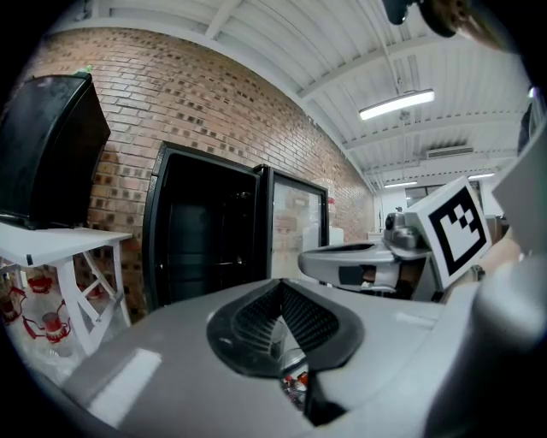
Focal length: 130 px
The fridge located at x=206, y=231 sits 63.6 cm from the camera.
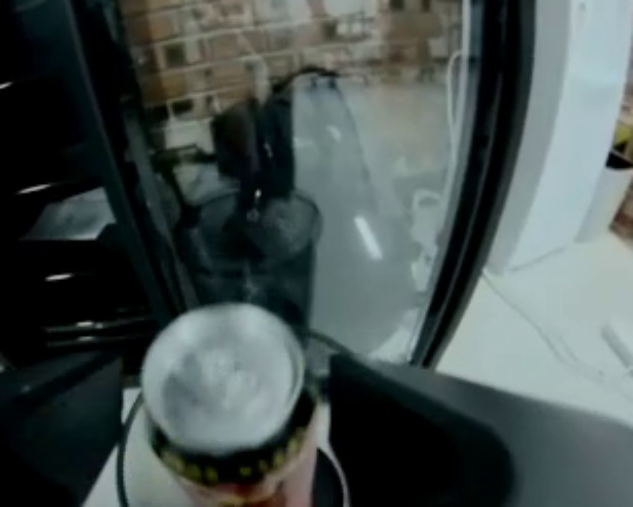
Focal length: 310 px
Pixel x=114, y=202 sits 21.2 cm from the camera.
